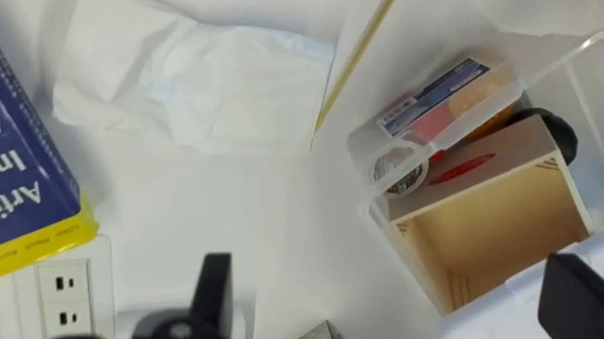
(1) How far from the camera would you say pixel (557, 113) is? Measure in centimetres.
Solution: 52.4cm
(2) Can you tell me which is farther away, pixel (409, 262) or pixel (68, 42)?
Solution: pixel (409, 262)
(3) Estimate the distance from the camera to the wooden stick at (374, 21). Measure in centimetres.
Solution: 44.9cm
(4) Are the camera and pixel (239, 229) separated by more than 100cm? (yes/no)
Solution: no
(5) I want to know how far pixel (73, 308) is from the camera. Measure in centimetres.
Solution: 48.2cm
